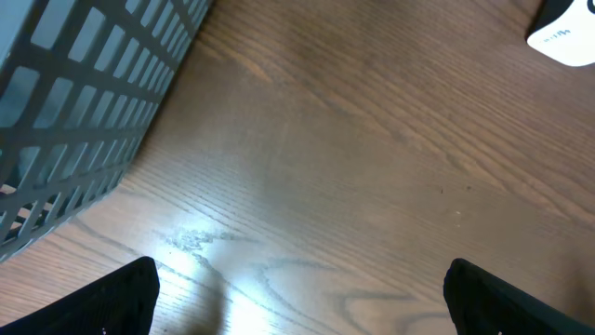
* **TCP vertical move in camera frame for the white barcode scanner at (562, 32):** Up
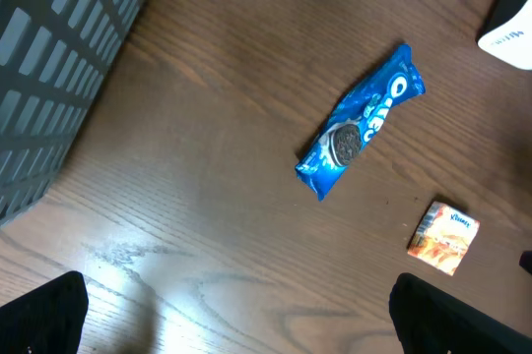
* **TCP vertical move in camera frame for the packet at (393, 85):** Up
